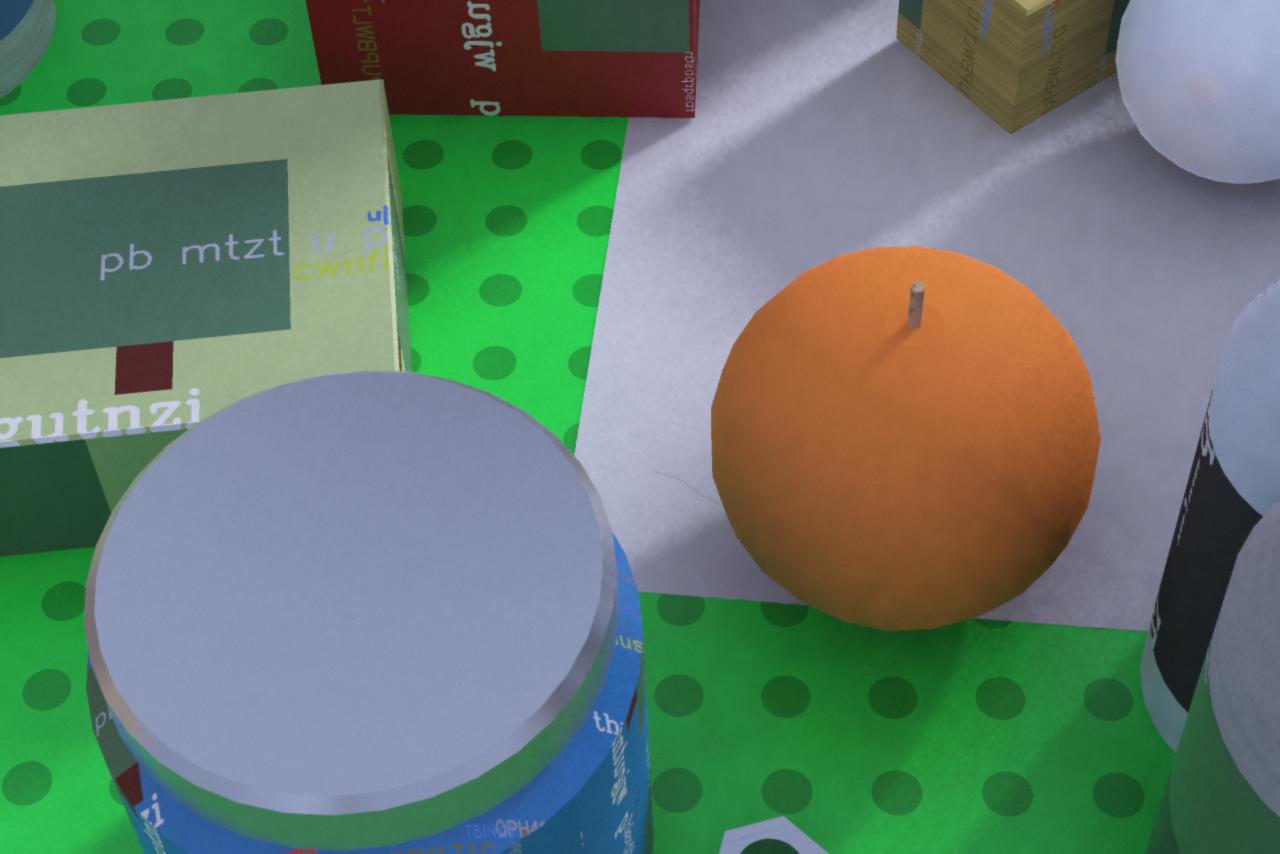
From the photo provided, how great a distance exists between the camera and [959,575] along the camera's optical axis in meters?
0.422

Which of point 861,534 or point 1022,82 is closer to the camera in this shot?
point 861,534

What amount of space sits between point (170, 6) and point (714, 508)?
203mm

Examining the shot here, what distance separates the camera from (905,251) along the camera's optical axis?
17.32 inches

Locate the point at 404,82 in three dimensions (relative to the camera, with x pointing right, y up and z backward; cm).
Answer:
(-5.5, 8.0, -54.4)

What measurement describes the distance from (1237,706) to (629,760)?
9.8 centimetres

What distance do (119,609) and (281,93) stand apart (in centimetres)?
18.0

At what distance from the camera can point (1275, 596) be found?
0.325 metres

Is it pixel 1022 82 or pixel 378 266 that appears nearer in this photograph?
pixel 378 266

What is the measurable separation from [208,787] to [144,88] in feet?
0.870

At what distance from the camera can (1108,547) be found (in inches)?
18.62

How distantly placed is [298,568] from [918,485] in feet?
0.378

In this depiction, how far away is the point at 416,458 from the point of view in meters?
0.372

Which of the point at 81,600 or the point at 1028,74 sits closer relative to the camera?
the point at 81,600

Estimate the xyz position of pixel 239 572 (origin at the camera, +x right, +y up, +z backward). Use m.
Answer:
(-0.061, -0.022, -0.360)

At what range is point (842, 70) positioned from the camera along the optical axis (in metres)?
0.558

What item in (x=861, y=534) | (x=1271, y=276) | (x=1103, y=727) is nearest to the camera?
(x=861, y=534)

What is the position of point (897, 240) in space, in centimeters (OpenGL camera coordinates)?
(5.8, 4.2, -52.5)

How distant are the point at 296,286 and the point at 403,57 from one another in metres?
0.087

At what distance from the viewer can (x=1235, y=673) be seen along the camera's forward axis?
0.329 metres

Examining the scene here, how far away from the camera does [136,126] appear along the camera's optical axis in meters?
0.501

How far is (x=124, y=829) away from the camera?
1.447 feet

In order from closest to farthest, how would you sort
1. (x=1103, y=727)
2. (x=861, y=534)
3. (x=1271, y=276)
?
1. (x=861, y=534)
2. (x=1103, y=727)
3. (x=1271, y=276)
